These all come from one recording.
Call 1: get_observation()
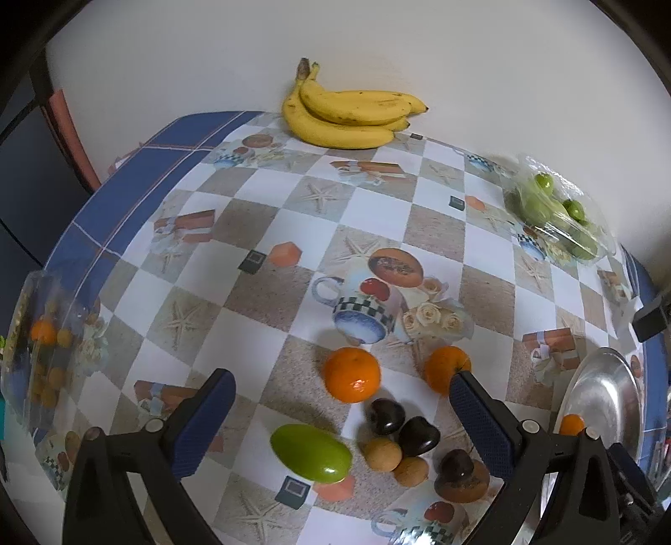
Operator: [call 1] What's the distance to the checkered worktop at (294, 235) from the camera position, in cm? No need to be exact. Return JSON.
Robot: {"result_cm": 25}
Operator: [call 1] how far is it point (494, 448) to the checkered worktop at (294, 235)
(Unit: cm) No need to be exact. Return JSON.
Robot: {"result_cm": 24}
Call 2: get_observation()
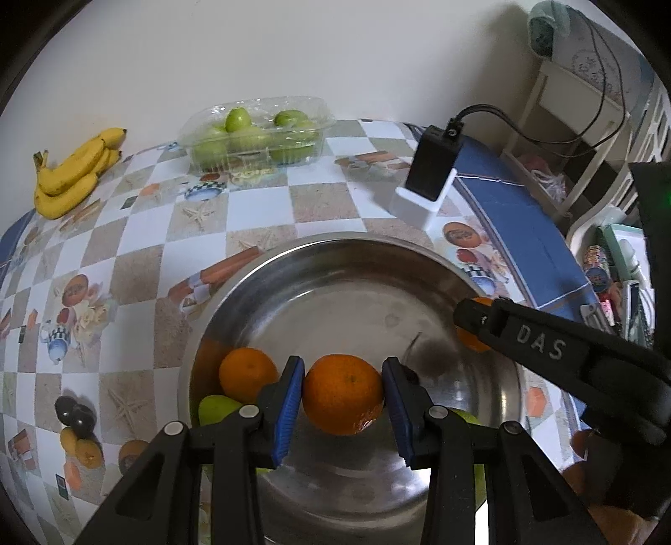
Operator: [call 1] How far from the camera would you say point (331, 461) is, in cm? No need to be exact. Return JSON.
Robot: {"result_cm": 14}
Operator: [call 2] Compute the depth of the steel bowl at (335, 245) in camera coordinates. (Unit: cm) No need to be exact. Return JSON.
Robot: {"result_cm": 19}
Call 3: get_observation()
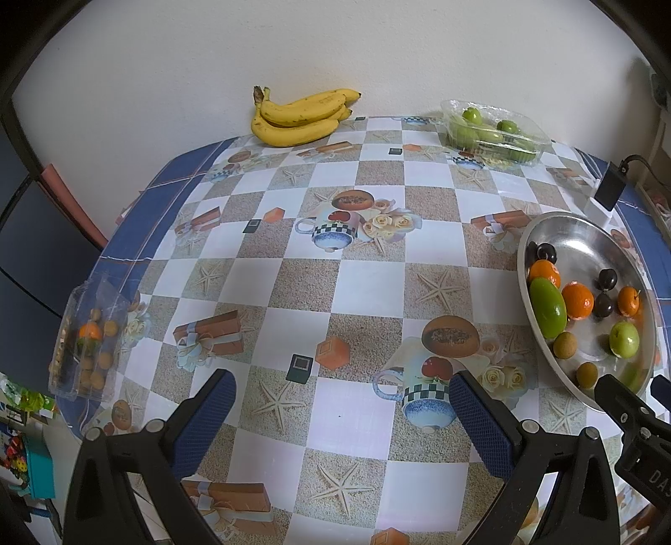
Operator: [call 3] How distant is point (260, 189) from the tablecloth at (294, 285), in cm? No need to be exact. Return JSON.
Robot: {"result_cm": 20}
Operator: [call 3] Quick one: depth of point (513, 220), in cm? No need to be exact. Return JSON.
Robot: {"result_cm": 26}
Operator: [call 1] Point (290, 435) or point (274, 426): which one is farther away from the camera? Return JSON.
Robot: {"result": "point (274, 426)"}
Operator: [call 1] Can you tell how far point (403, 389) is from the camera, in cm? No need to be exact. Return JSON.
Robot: {"result_cm": 19}
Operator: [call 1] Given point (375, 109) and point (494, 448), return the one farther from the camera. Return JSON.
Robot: {"result": "point (375, 109)"}
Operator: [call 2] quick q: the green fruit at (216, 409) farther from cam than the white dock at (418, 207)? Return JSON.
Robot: {"result": false}
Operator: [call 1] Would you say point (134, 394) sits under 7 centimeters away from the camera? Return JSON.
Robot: {"result": false}
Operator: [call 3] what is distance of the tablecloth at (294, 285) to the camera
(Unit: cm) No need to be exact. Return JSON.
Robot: {"result_cm": 26}
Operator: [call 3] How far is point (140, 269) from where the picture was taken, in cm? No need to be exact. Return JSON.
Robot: {"result_cm": 33}
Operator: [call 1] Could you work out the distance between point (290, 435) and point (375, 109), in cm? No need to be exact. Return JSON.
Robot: {"result_cm": 38}
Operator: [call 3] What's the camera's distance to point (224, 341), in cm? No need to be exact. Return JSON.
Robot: {"result_cm": 24}
